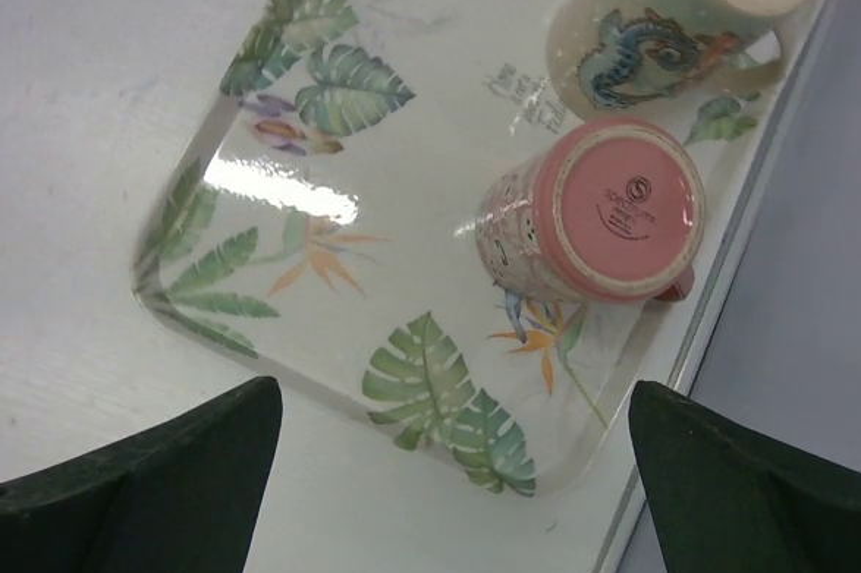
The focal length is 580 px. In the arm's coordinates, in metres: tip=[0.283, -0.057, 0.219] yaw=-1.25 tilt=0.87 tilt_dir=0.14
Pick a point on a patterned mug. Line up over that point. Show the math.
Patterned mug: pixel (660, 38)
Going straight down, the gripper lands at: (389, 344)
Offset right in the picture ≈ 0.122 m
Offset up in the picture ≈ 0.153 m
Picture right, in the arm's axes = (cos(yaw), sin(yaw)) = (cos(-1.25), sin(-1.25)) = (0.315, -0.949)
Picture up, in the arm's axes = (-sin(yaw), cos(yaw)) = (0.949, 0.315)
Move = offset right × picture right + offset up × picture up = 0.122 × (0.315, -0.949) + 0.153 × (0.949, 0.315) = (0.184, -0.068) m
New position = tip + move = (0.283, -0.057) + (0.184, -0.068) = (0.467, -0.125) m
Length of the move = √(0.184² + (-0.068)²) = 0.196 m
Lined up before moving (within 0.02 m)? 0.196 ≥ 0.02, so no
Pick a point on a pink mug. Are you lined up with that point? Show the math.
Pink mug: pixel (594, 213)
Going straight down, the gripper lands at: (389, 344)
Offset right in the picture ≈ 0.081 m
Offset up in the picture ≈ 0.065 m
Picture right, in the arm's axes = (cos(yaw), sin(yaw)) = (cos(-1.25), sin(-1.25)) = (0.315, -0.949)
Picture up, in the arm's axes = (-sin(yaw), cos(yaw)) = (0.949, 0.315)
Move = offset right × picture right + offset up × picture up = 0.081 × (0.315, -0.949) + 0.065 × (0.949, 0.315) = (0.087, -0.056) m
New position = tip + move = (0.283, -0.057) + (0.087, -0.056) = (0.370, -0.113) m
Length of the move = √(0.087² + (-0.056)²) = 0.103 m
Lined up (within 0.02 m)? 0.103 ≥ 0.02, so no
